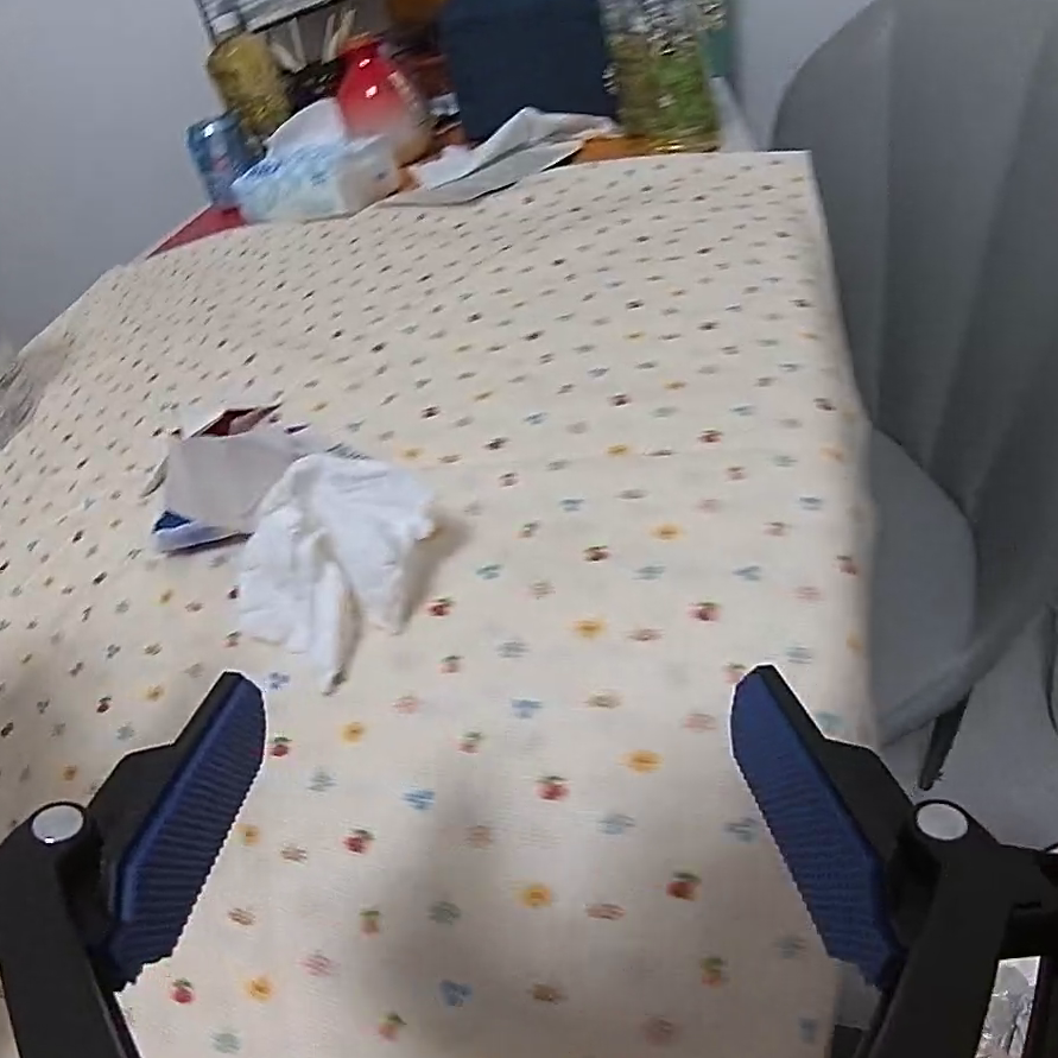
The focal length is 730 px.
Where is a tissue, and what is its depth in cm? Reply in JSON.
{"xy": [331, 550], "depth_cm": 24.1}
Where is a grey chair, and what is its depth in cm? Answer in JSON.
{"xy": [1027, 285], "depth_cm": 44.6}
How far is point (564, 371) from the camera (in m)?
0.341
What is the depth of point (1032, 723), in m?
0.771
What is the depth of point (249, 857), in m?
0.188
